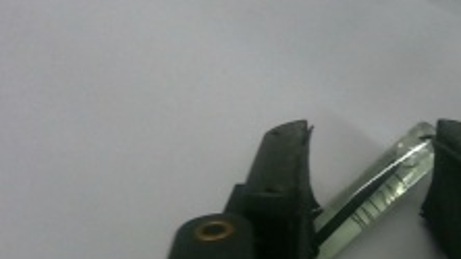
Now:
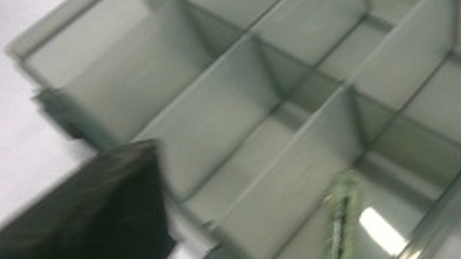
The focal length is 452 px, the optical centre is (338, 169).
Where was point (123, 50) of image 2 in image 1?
out of view
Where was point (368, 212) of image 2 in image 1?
out of view
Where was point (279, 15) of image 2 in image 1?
out of view
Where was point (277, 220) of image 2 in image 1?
out of view
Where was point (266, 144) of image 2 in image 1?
out of view
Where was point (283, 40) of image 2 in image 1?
out of view
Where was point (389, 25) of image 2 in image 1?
out of view
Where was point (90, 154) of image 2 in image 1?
out of view
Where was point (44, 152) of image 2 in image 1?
out of view
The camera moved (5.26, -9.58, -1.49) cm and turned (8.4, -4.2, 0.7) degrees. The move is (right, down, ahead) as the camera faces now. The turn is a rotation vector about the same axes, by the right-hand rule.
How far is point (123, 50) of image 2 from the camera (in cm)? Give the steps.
In image 1: out of view, so can't triangulate
Depth by eye ≈ 18.5 cm
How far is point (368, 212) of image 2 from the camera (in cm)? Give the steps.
In image 1: out of view, so can't triangulate
Depth by eye ≈ 16.9 cm
